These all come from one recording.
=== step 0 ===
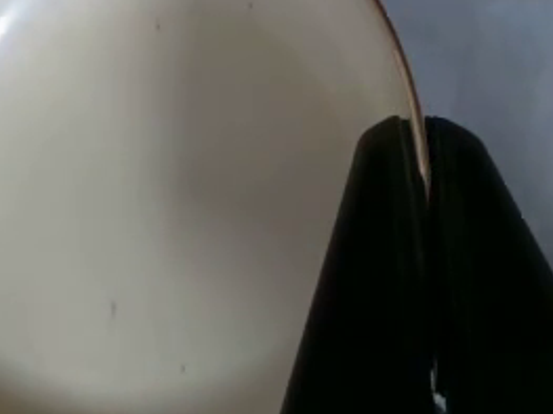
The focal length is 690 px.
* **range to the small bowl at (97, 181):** 18.0 centimetres
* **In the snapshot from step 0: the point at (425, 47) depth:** 66.9 centimetres
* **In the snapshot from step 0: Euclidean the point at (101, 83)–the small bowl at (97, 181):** 2.5 centimetres
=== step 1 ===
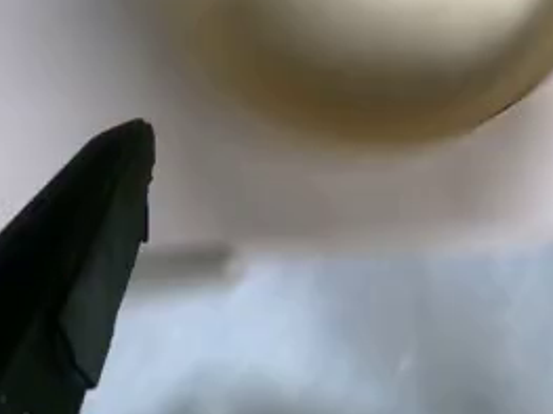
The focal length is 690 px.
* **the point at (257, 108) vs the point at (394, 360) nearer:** the point at (257, 108)
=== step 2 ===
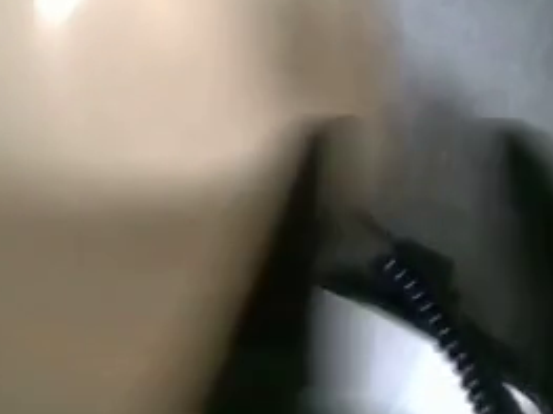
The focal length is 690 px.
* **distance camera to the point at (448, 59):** 61.4 centimetres
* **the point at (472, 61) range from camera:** 60.6 centimetres
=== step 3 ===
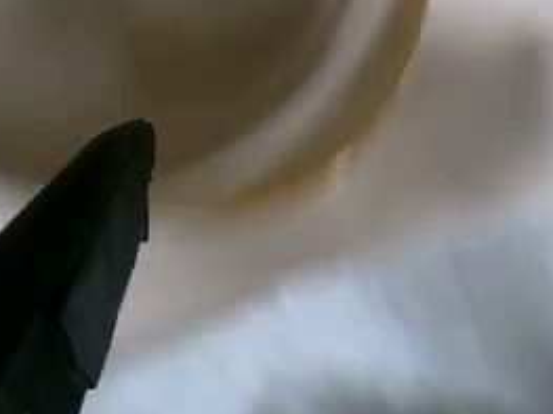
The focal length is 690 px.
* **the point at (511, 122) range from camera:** 19.3 centimetres
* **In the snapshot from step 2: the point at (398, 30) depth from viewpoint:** 63.5 centimetres
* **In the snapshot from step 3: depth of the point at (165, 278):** 23.9 centimetres
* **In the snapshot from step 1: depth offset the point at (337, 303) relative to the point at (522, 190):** 42.6 centimetres
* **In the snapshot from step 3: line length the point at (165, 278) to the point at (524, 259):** 41.4 centimetres
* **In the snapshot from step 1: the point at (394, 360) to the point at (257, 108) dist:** 42.4 centimetres
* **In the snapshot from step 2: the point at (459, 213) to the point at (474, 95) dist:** 11.0 centimetres
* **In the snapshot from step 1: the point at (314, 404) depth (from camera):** 63.2 centimetres
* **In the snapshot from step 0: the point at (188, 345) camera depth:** 17.1 centimetres
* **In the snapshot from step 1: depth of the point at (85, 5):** 25.7 centimetres
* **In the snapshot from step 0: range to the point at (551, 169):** 64.6 centimetres
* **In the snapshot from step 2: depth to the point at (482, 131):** 61.4 centimetres
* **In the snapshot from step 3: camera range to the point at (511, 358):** 58.6 centimetres
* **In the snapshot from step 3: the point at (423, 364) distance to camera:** 62.1 centimetres
